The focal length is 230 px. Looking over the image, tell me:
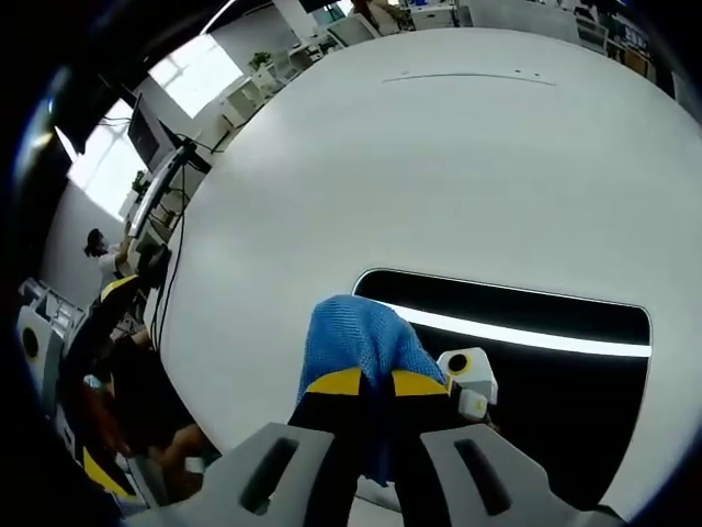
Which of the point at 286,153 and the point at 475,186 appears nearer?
the point at 475,186

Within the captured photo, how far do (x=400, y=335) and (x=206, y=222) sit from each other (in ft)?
1.218

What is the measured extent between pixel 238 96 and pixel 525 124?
427.6cm

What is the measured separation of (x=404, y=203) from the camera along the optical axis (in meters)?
0.177

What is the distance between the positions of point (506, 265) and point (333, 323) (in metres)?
0.113

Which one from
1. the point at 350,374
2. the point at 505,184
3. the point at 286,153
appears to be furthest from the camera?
the point at 286,153

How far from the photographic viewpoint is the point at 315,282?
0.582 ft

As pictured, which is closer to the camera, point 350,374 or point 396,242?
point 350,374

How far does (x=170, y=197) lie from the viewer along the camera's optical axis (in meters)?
2.254

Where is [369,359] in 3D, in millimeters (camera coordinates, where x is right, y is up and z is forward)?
(3, -43, 101)

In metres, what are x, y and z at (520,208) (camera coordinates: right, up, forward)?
(0.118, 0.044, 0.139)

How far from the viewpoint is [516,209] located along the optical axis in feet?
0.460

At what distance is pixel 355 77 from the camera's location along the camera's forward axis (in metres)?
0.354

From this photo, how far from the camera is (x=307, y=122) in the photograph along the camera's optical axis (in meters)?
0.316

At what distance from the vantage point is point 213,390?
174 mm

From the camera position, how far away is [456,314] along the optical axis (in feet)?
0.422

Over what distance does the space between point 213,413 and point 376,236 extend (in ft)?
0.778

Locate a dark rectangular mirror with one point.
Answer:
(548,362)

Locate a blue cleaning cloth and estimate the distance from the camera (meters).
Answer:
[357,335], 0.108 meters
